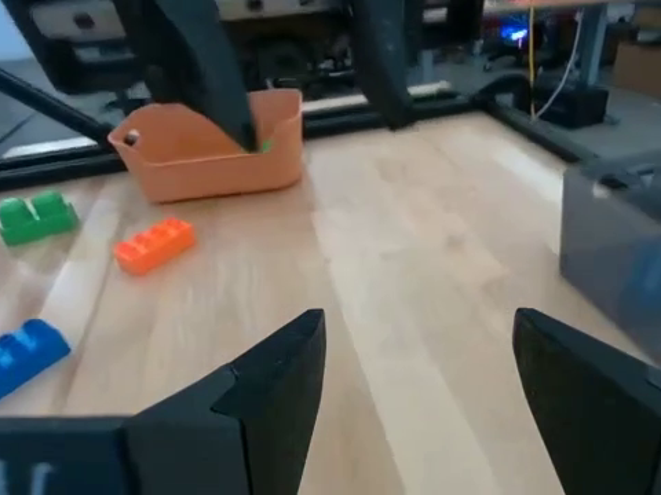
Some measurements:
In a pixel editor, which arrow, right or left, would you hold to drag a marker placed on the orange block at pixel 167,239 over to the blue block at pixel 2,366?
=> left
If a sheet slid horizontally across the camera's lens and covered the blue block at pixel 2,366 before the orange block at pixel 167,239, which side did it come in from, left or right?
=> left
